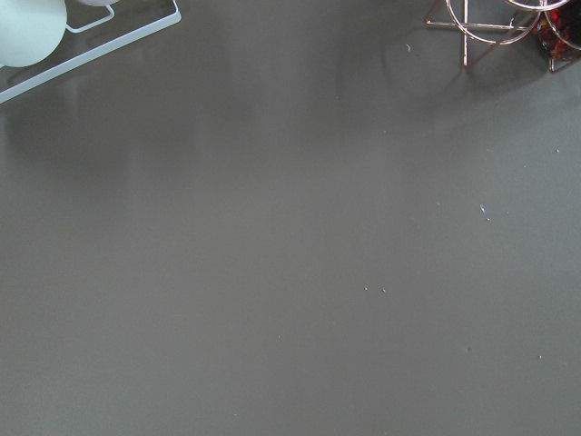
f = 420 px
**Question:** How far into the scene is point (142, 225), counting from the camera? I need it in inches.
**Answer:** I'd say 15.7 in.

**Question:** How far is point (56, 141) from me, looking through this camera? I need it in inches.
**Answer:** 15.7 in.

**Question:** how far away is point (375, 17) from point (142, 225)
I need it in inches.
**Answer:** Just about 11.9 in.

